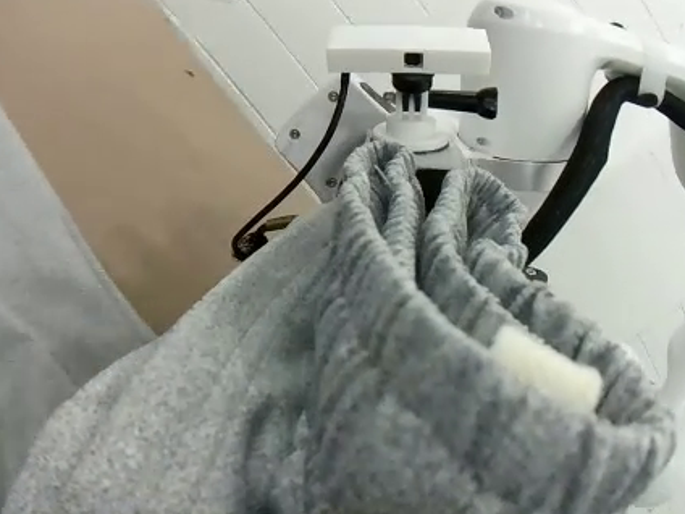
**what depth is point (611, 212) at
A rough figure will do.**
1.7 metres

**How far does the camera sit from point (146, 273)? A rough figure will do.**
0.3 metres

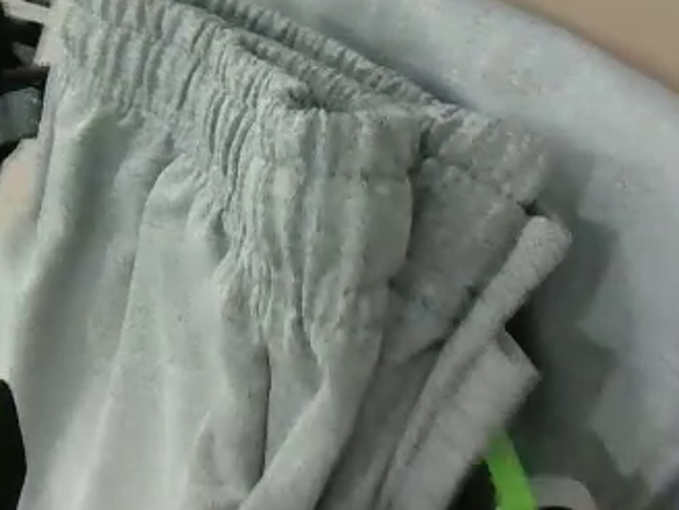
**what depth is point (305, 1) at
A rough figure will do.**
0.3 metres

